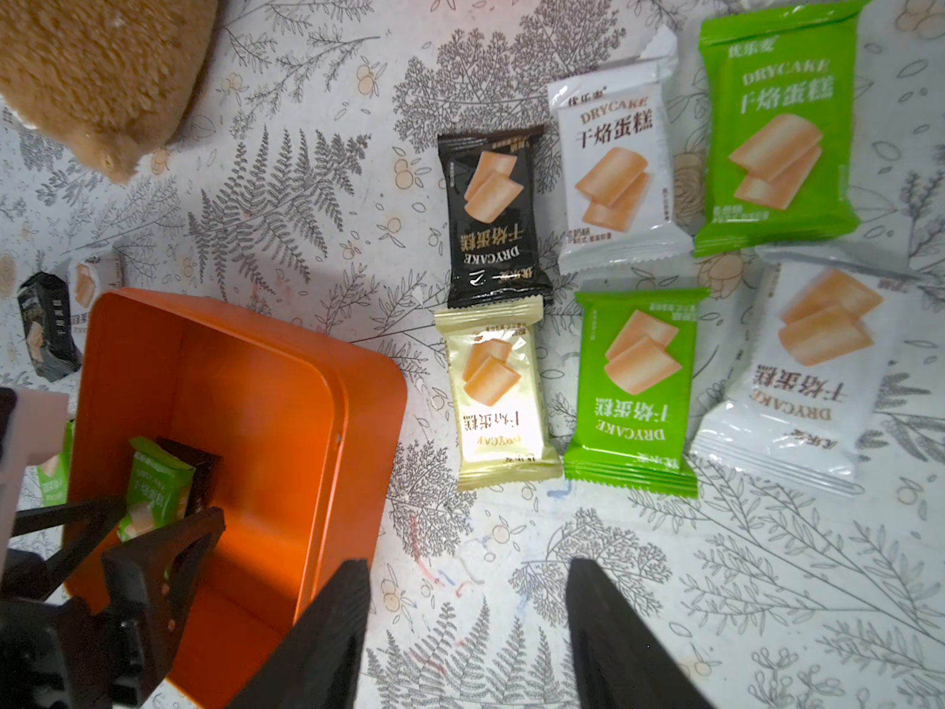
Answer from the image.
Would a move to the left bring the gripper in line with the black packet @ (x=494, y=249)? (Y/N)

N

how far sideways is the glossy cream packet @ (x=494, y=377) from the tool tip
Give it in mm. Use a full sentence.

To line the gripper up with the glossy cream packet @ (x=494, y=377), it needs to move 11 millimeters to the right.

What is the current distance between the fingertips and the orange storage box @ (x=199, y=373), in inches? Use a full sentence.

Measured from the fingertips, the orange storage box @ (x=199, y=373) is 10.5 inches away.

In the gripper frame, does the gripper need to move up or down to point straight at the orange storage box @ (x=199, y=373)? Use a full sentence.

To aim directly at the orange storage box @ (x=199, y=373), the end effector must shift, in its own frame, down.

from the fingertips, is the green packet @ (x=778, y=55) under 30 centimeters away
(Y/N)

Y

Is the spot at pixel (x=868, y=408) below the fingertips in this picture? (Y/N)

N.

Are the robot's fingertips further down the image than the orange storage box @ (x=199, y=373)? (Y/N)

Y.

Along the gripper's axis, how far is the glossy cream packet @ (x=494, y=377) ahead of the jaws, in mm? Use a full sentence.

Depth-wise, along the approach, the glossy cream packet @ (x=494, y=377) lies in front of the fingers by 100 millimeters.

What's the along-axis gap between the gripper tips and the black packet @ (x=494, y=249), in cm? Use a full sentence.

Looking down the gripper's axis, the fingertips are behind the black packet @ (x=494, y=249) by 12.6 centimeters.

